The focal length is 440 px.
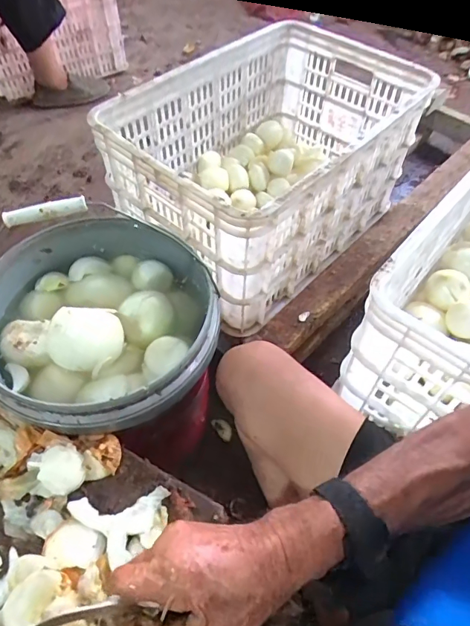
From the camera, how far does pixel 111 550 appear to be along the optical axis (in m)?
0.44

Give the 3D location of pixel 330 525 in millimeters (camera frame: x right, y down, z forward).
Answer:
(67, 149, 309)

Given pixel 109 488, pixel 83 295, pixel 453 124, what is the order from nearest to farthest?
pixel 109 488
pixel 83 295
pixel 453 124

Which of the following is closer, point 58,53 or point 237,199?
point 237,199

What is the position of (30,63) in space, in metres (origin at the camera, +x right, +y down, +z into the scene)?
(-0.584, -0.714, 1.260)

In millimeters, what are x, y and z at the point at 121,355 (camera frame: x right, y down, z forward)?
(-146, 55, 568)

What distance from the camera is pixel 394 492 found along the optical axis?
0.32m

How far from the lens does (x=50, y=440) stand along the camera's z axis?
0.50 metres

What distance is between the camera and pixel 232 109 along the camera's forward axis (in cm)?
85.3

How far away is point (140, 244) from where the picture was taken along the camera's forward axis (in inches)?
25.92

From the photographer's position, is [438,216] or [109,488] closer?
[109,488]

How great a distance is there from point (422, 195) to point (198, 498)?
82.4 cm

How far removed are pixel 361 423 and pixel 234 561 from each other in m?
0.26

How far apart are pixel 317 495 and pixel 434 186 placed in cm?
87.0

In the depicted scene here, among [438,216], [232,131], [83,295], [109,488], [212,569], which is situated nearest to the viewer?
[212,569]

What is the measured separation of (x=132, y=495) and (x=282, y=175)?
26.98 inches

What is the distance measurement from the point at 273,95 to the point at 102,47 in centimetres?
71.2

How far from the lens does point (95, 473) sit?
48.4 centimetres

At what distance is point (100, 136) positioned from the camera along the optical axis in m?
0.64

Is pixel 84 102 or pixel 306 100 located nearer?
pixel 306 100

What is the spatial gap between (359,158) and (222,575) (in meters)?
0.61

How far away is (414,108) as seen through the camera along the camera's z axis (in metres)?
0.74

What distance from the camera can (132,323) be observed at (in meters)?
0.60
